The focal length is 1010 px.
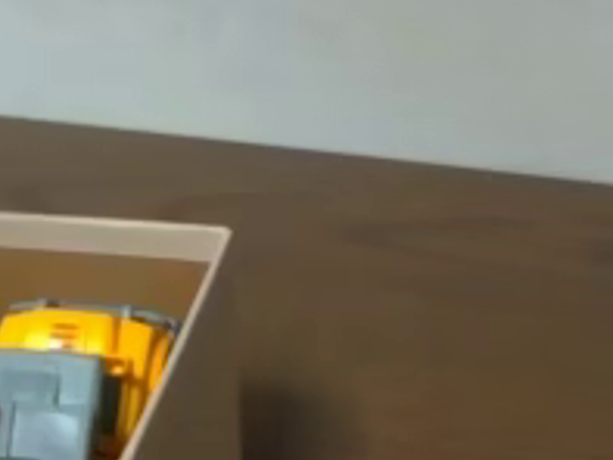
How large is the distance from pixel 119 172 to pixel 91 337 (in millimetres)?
312

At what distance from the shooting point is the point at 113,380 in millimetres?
290

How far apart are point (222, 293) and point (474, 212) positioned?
0.909 feet

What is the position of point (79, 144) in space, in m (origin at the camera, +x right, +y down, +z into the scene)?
(-0.139, -0.052, 0.644)

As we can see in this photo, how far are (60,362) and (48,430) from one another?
2.3 centimetres

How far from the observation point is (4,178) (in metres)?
0.596

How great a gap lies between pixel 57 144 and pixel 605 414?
0.389m

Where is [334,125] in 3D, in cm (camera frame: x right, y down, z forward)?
(1.8, -6.2, 61.5)

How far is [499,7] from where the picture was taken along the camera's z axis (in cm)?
55.4

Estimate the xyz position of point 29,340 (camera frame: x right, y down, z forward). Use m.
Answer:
(-0.081, 0.033, 0.305)

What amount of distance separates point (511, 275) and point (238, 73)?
219 mm

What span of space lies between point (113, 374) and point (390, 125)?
1.132 feet

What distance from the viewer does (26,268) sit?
333 millimetres

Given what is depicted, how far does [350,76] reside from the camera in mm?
598

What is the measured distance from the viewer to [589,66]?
1.821ft

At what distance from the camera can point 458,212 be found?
22.09 inches

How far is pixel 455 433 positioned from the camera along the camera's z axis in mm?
389

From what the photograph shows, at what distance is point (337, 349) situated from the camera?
0.442 meters
